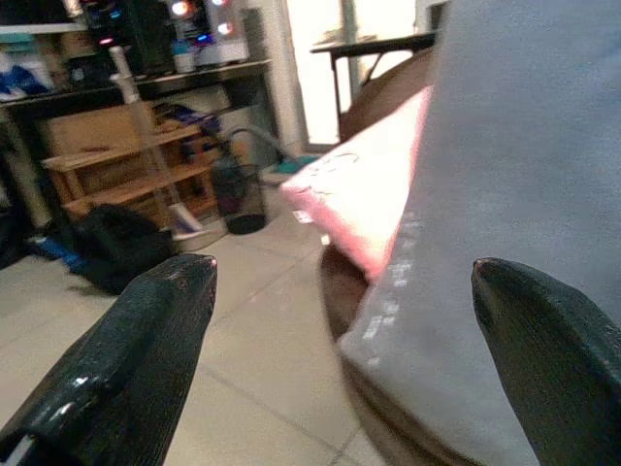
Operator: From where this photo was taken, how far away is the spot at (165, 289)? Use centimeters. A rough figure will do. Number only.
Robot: 7
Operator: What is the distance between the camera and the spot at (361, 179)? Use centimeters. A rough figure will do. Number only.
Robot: 60
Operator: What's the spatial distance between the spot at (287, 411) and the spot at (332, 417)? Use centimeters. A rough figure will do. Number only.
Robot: 10
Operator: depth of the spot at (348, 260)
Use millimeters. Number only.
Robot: 657
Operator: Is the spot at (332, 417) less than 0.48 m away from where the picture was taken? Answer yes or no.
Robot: No
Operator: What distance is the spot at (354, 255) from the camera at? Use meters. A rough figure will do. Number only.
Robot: 0.57
